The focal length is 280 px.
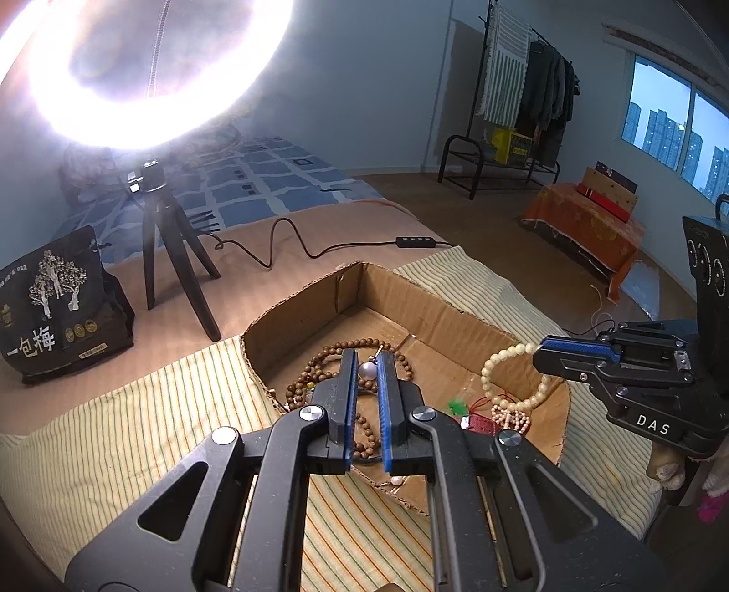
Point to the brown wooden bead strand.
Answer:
(319, 369)

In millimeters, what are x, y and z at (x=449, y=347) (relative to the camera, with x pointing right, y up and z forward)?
(89, -63, 283)

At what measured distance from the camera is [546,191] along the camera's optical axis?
125.8cm

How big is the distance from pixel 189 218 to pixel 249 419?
0.49 m

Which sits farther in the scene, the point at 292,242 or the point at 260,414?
the point at 292,242

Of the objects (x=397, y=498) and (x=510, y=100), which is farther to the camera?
(x=510, y=100)

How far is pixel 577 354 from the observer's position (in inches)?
5.13

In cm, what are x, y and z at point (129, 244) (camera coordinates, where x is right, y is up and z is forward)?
(-47.3, 8.7, 41.1)

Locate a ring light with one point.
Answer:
(150, 68)

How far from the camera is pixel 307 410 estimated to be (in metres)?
0.08

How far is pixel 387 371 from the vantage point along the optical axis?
0.11 m

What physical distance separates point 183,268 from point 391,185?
5.329ft

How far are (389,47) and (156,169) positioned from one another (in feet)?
5.81

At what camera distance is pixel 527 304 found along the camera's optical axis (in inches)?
15.37

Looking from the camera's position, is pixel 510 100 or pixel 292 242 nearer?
pixel 292 242

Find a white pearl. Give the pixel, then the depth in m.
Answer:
(366, 370), 0.127 m

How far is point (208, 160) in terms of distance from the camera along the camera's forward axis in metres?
0.83

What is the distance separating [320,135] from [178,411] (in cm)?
163.9

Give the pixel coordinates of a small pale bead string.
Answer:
(510,416)

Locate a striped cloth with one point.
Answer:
(136, 432)

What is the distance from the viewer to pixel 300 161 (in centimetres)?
90.1

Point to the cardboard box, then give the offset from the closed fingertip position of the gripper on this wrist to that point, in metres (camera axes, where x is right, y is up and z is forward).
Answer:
(437, 314), offset (0.074, 0.008, 0.148)

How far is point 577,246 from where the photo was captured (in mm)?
1220
